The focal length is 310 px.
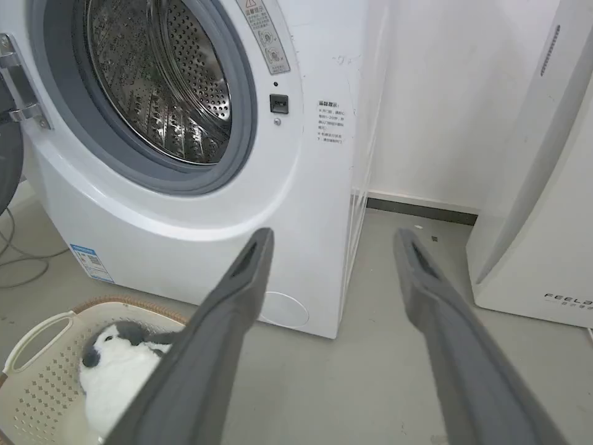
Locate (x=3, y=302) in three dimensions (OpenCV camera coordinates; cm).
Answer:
(-69.7, 19.1, 76.5)

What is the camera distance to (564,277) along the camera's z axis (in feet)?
1.73

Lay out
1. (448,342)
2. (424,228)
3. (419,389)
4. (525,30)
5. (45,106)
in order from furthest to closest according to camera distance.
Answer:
1. (424,228)
2. (525,30)
3. (419,389)
4. (45,106)
5. (448,342)

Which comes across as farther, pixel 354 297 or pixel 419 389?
pixel 354 297

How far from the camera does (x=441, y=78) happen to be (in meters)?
0.72

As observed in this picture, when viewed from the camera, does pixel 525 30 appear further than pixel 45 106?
Yes

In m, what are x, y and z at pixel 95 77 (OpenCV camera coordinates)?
(-0.339, -0.245, 0.537)

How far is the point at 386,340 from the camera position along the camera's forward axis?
2.078 ft

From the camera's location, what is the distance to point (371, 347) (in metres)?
0.62

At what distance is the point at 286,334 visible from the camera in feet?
2.15

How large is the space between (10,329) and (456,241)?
1.12m

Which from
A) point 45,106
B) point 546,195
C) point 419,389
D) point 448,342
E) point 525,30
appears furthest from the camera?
point 525,30

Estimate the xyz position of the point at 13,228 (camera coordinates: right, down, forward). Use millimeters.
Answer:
(-873, 18, 996)

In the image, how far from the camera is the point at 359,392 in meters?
0.56

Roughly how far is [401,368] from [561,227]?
0.39 metres

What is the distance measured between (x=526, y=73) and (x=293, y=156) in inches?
25.29

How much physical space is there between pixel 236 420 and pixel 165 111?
2.363 ft

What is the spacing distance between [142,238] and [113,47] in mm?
432

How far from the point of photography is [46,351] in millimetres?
512

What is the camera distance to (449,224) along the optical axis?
92.2cm

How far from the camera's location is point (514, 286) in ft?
1.93

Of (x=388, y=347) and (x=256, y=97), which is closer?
(x=256, y=97)

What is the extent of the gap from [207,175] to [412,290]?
1.402 feet
